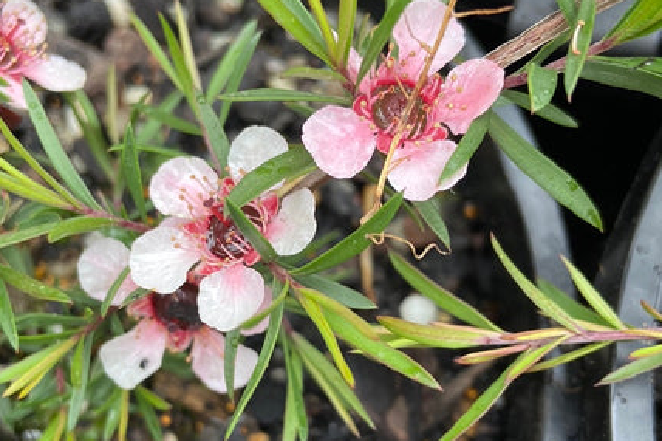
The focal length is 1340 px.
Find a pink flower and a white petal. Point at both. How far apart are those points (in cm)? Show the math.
Pink flower: pixel (392, 101), depth ≈ 16.7 cm
White petal: pixel (163, 259), depth ≈ 16.8 cm
Offset across the image ≈ 3.5 cm
Depth offset = 16.8 - 16.7 = 0.1 cm
Distance = √(offset across the image² + depth offset²) = √(3.5² + 0.1²) = 3.5 cm
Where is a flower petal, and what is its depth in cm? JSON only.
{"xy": [467, 93], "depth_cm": 15.7}
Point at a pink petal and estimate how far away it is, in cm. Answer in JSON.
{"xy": [423, 169], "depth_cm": 15.7}
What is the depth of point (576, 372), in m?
0.21
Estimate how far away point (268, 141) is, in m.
0.17
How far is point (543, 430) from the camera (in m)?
0.21
